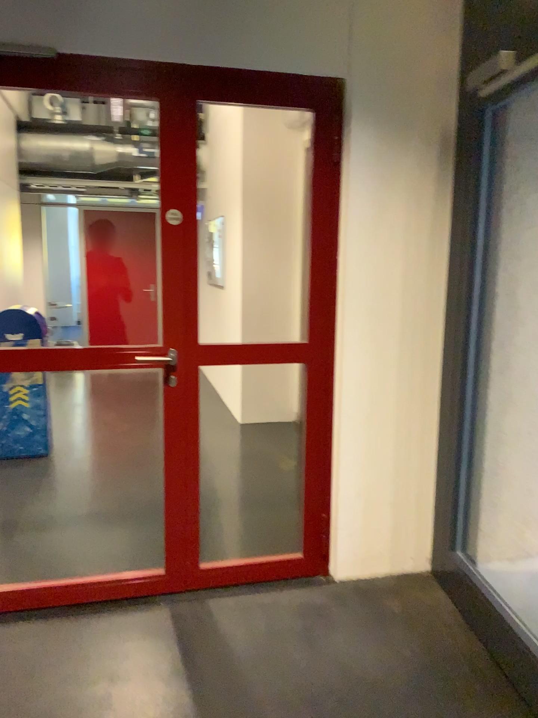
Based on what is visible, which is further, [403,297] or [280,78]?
[403,297]

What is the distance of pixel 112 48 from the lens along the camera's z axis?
2197 millimetres

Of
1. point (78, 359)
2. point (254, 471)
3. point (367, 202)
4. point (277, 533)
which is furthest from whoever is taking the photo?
point (254, 471)

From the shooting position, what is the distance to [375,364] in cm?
263

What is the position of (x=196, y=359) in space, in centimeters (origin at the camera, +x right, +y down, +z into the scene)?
(-31, 1, 249)

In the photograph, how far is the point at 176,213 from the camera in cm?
236

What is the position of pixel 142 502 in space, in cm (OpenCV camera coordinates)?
(-76, 86, 355)

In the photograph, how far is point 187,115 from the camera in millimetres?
2330

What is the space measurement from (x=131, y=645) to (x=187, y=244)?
61.0 inches

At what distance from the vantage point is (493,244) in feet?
8.57

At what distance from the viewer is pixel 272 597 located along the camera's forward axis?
2.58m

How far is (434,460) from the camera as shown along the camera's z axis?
9.03 feet

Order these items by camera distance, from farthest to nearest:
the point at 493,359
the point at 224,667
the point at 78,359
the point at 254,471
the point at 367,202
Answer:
the point at 254,471 > the point at 493,359 > the point at 367,202 > the point at 78,359 > the point at 224,667

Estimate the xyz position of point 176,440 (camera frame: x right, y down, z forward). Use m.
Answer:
(-0.39, 0.35, 2.51)

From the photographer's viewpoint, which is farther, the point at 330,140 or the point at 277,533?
the point at 277,533

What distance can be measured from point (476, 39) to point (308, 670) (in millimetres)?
2385

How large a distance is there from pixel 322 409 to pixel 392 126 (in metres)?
1.24

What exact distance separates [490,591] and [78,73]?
8.13ft

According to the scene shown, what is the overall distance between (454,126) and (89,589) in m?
2.45

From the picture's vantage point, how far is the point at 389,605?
2553 mm

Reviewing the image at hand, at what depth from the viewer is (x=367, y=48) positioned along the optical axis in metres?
2.41

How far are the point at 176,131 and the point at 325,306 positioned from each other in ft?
3.05

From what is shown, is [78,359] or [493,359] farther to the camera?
[493,359]
